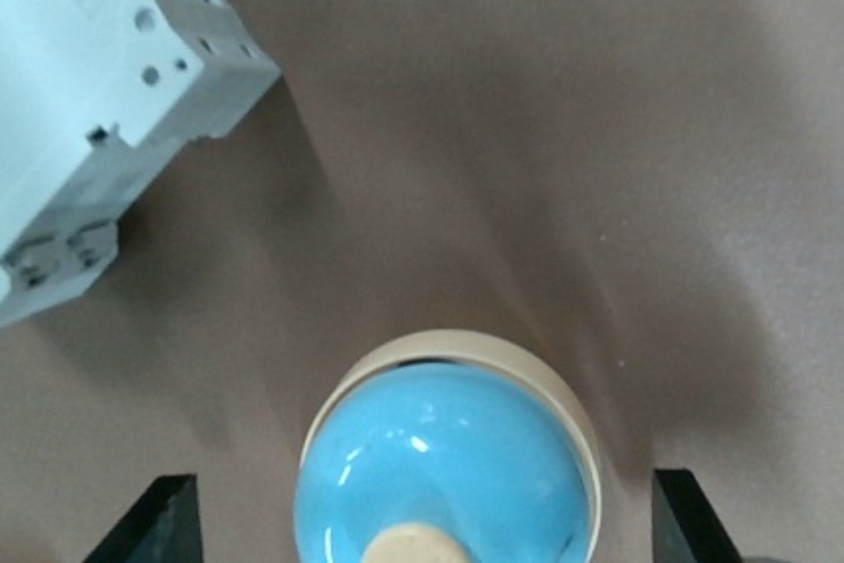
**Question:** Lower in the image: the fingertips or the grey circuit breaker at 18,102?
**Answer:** The fingertips.

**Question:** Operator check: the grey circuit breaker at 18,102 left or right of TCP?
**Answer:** Left.

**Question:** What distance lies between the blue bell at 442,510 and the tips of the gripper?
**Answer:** ~34 millimeters.

